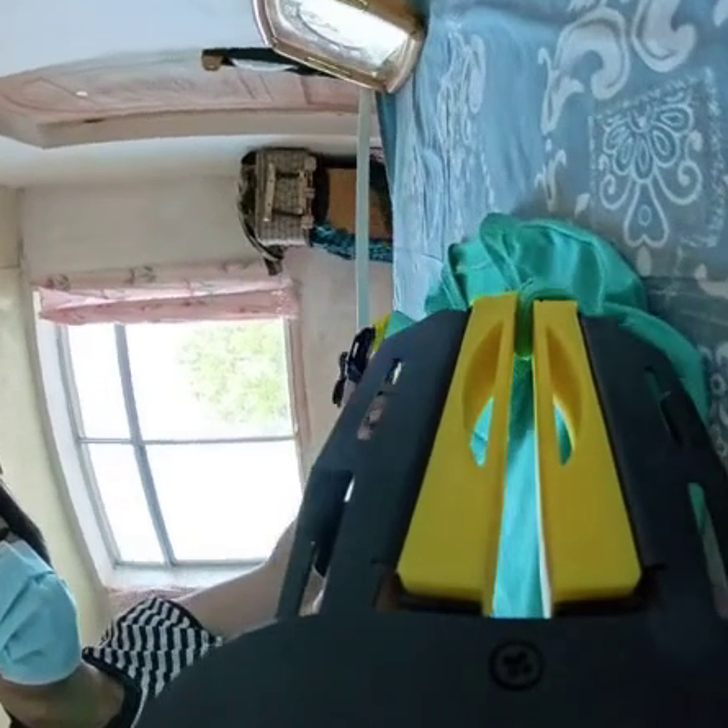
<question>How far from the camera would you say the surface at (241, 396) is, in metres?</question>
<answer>~3.829 m.</answer>
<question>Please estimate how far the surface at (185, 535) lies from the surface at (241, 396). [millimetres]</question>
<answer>~1560 mm.</answer>
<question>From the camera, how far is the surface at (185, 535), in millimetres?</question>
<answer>~4200 mm.</answer>
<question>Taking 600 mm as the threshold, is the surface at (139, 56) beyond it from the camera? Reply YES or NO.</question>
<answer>YES.</answer>
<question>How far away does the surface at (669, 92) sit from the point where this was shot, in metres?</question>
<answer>~0.162 m.</answer>
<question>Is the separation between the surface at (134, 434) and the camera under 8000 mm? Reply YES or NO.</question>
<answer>YES.</answer>
